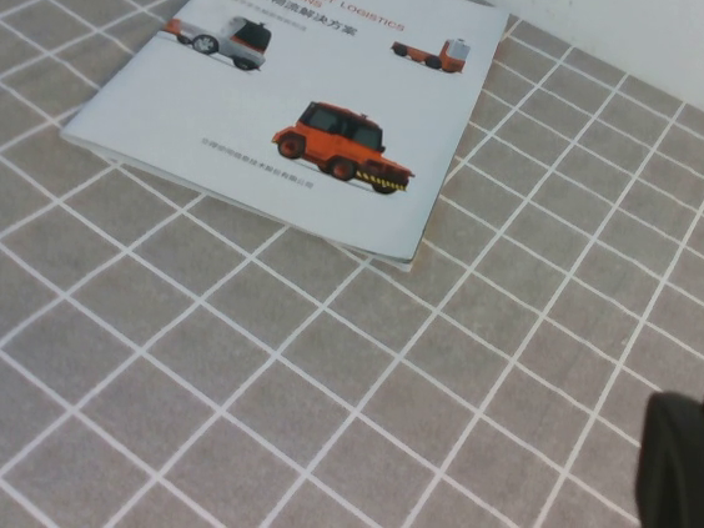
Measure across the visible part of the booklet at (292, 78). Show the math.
Actual size ≈ 21.0 cm
Edges: (163, 29), (458, 142)
Size in the image = √((458 − 163)² + (142 − 29)²) = 316 px
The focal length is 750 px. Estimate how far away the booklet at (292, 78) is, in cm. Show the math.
Distance = focal length × actual size ÷ size in the image = 750 × 21.0 ÷ 316 = 49.8 cm
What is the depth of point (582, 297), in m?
0.44
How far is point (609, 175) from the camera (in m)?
0.52
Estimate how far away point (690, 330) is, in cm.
44.0
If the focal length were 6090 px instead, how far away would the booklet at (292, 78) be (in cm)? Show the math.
Distance = focal length × actual size ÷ size in the image = 6090 × 21.0 ÷ 316 = 404.7 cm
